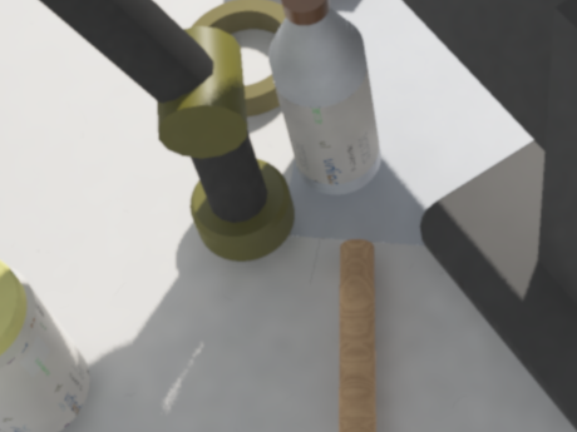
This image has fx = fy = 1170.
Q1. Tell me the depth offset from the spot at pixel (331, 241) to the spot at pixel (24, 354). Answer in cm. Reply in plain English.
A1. Estimated -13.9 cm.

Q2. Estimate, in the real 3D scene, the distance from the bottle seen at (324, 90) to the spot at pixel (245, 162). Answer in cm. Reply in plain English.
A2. 7.3 cm or so.

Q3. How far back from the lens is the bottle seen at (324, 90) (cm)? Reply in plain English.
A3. That's 77.5 cm.

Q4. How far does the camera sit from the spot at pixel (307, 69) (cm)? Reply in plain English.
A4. The camera is 76.7 cm from the spot at pixel (307, 69).

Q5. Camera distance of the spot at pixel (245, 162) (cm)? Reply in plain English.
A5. 79.5 cm, roughly.

